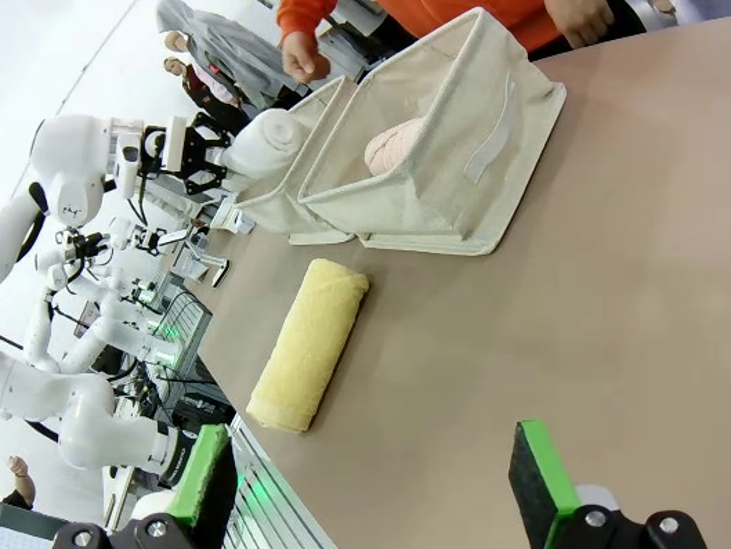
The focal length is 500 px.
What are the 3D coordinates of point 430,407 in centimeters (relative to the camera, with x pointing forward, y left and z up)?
(43.6, -5.8, -11.8)

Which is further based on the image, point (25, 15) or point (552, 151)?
point (25, 15)

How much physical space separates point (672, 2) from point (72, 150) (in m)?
2.28

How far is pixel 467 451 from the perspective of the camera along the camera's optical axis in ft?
1.23

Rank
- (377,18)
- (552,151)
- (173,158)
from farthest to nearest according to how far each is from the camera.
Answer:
(377,18) → (173,158) → (552,151)

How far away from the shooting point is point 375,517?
41.9cm

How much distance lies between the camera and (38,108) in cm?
424.2

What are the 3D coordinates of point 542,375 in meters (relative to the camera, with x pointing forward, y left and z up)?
(0.356, -0.133, -0.075)

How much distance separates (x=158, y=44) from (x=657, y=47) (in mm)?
5632

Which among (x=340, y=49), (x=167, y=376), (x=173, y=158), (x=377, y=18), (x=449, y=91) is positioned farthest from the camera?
(x=340, y=49)

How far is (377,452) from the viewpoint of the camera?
18.22 inches

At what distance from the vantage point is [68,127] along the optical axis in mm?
631

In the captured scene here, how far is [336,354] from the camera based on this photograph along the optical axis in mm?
590

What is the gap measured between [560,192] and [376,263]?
0.27 meters

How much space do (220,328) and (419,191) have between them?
2.583 feet

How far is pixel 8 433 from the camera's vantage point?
3.38 metres

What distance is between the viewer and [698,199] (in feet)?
1.01

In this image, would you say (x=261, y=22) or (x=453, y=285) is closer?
(x=453, y=285)

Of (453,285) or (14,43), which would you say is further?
(14,43)

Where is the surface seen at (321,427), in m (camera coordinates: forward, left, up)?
(0.562, 0.052, -0.177)

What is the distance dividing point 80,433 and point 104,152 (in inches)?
20.53

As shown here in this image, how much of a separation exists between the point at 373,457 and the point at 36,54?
18.509 feet

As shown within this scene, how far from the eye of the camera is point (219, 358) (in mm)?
999
